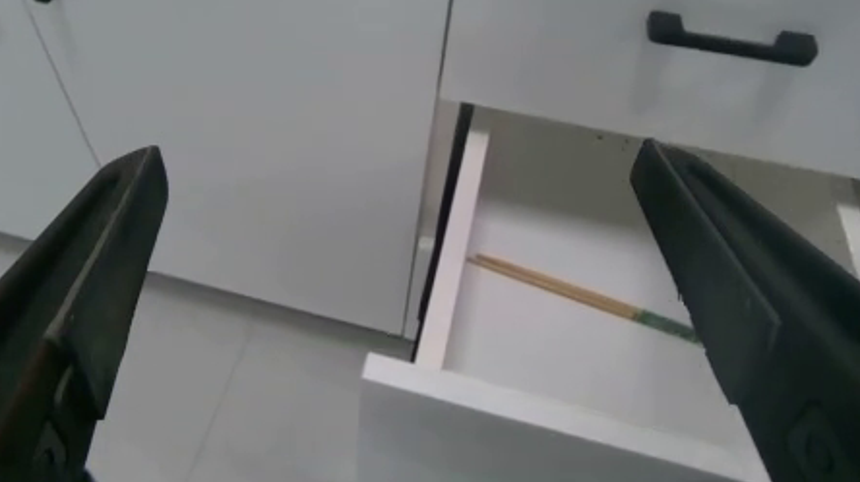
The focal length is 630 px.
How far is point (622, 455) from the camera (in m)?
0.337
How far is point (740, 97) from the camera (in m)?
0.426
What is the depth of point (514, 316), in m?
0.565
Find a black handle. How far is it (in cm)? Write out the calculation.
Position in the image: (795, 49)
Opposite edges: (648, 26), (816, 52)
Size in the image = √((816 - 648)² + (52 - 26)²) = 170 px
Actual size ≈ 9.9 cm
Distance from the camera = focal length × actual size / size in the image = 630 × 9.9 / 170 = 36.7 cm
